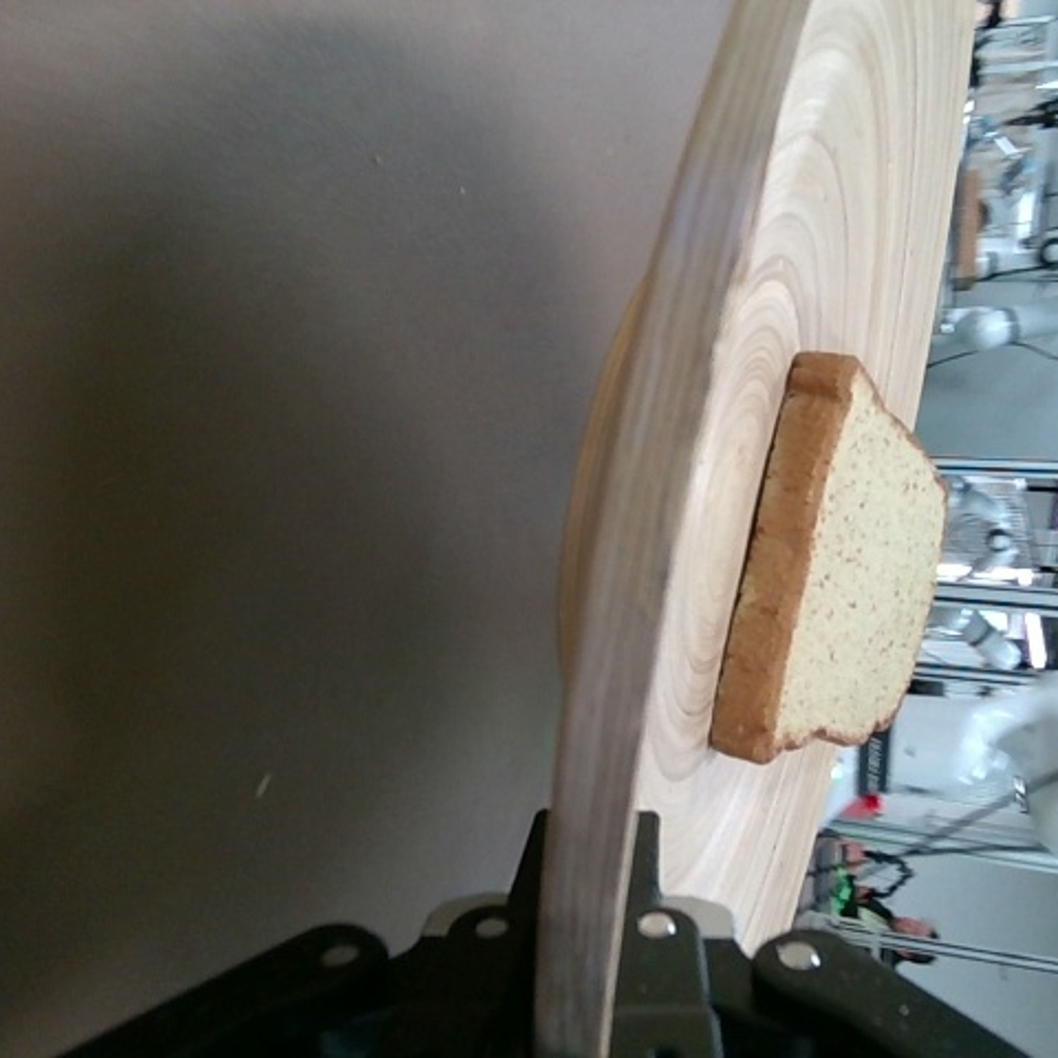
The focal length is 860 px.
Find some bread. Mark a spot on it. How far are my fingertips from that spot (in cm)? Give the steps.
Where the fingertips would meet: at (594, 861), depth ≈ 16.4 cm
Bread: at (849, 523), depth ≈ 21.2 cm
Forward = object depth - fingertip depth = 21.2 - 16.4 = 4.8 cm
Right of the fingertips ≈ 6.0 cm
Down from the fingertips ≈ -6.6 cm
Straight-line distance = √(forward² + right² + down²) = √(4.8² + 6.0² + (-6.6)²) = 10.1 cm
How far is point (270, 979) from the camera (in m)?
0.104
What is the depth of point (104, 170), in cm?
15.5
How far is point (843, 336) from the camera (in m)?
0.225
